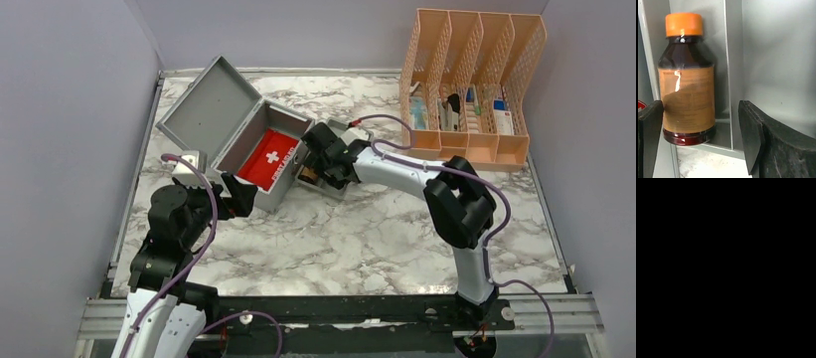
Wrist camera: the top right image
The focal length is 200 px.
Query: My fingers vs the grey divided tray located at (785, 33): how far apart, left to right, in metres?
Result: right: 0.062 metres
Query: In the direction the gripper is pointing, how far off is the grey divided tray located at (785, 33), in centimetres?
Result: 3.7 centimetres
